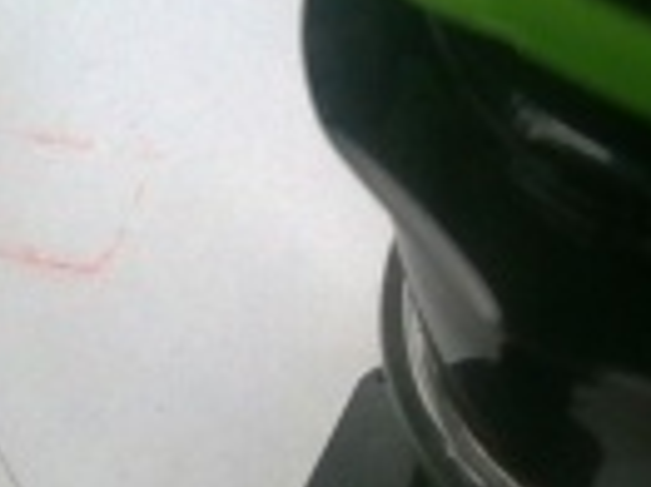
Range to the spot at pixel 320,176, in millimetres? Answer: Roughly 178 mm.
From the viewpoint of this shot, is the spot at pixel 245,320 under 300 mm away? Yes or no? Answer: Yes
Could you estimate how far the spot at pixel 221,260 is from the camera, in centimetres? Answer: About 17.2 cm.
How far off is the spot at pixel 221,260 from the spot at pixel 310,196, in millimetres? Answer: About 17 mm, straight-line.
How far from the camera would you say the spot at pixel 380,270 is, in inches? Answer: About 6.5 in from the camera.
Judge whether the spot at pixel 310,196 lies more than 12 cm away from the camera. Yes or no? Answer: Yes
